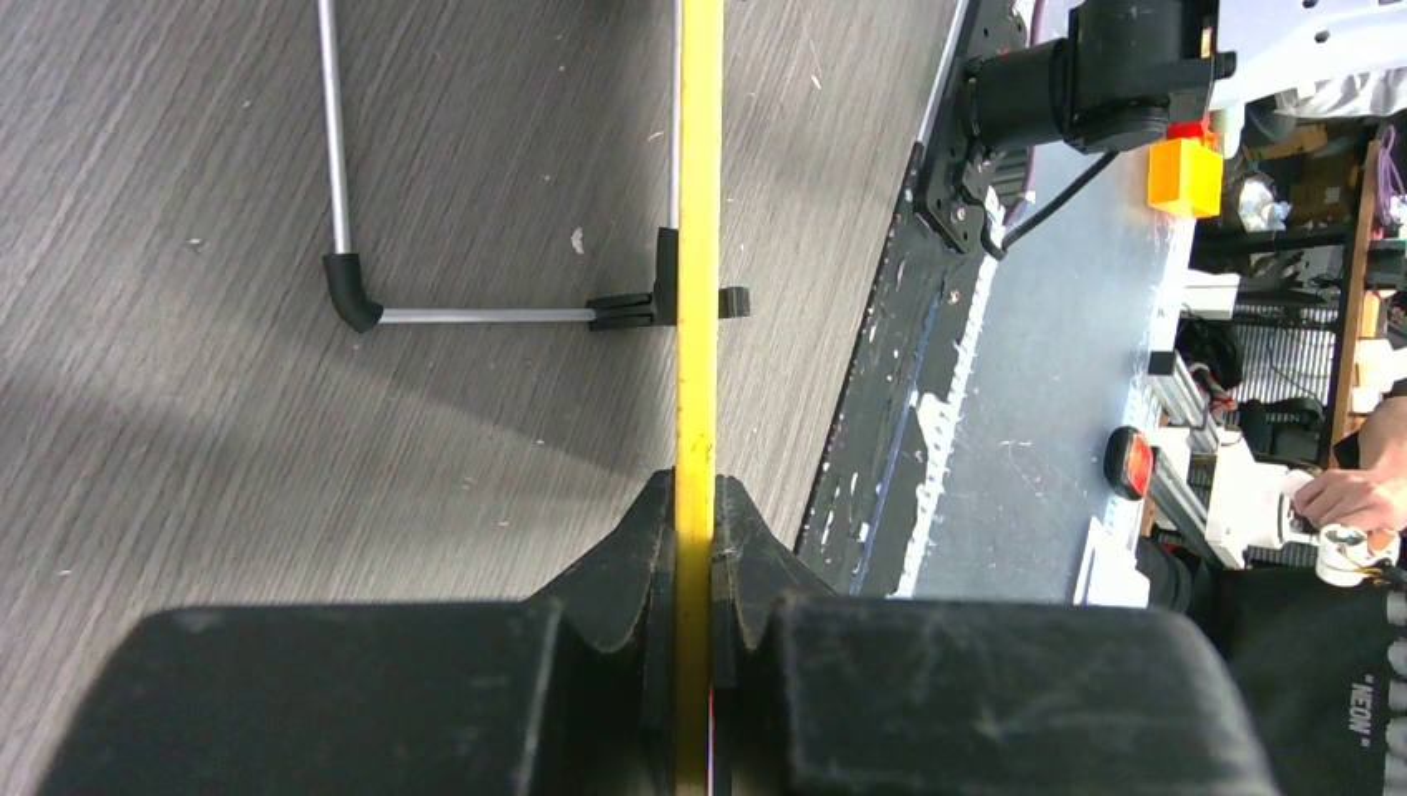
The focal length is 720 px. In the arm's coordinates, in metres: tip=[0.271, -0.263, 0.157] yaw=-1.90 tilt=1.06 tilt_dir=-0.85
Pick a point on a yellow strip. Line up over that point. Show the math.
Yellow strip: pixel (701, 272)
Where the gripper would land: (430, 449)
Error right in the image ≈ -0.027 m, after correcting for the viewing angle (in raw pixels, the point is right of the landing spot)
Error up in the image ≈ 0.037 m
Image right, in the arm's axes = (cos(yaw), sin(yaw)) = (cos(-1.90), sin(-1.90)) = (-0.323, -0.946)
Image up, in the arm's axes = (-sin(yaw), cos(yaw)) = (0.946, -0.323)
Move = error right · image right + error up · image up = -0.027 · (-0.323, -0.946) + 0.037 · (0.946, -0.323) = (0.044, 0.014) m
New position = tip + move = (0.271, -0.263) + (0.044, 0.014) = (0.315, -0.249) m
Distance to move = √(0.044² + 0.014²) = 0.046 m
Lined up before moving (within 0.02 m)? 0.046 ≥ 0.02, so no
